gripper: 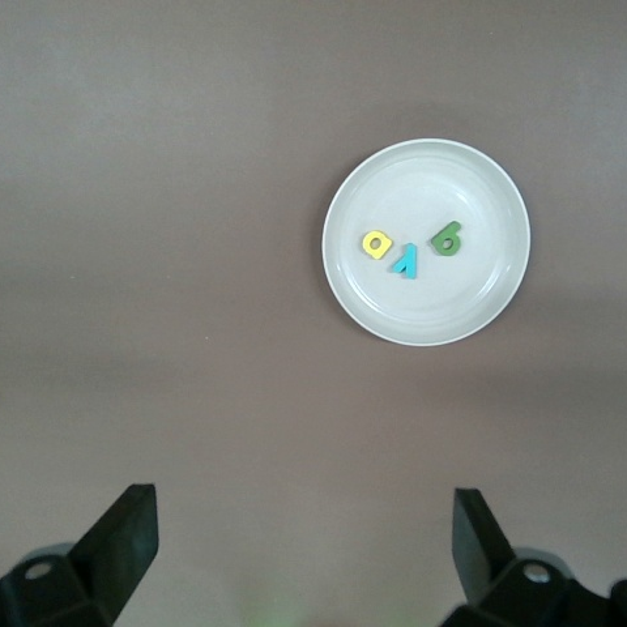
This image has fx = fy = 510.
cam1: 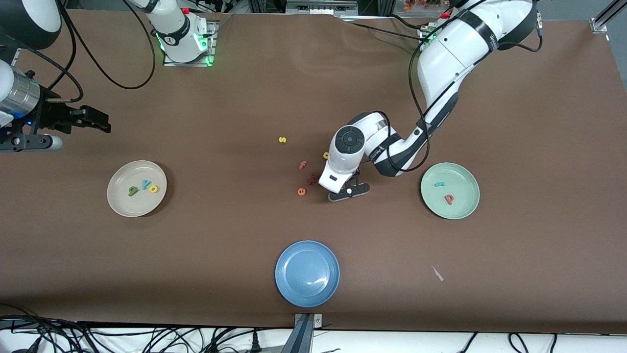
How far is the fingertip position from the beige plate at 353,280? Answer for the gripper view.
0.356m
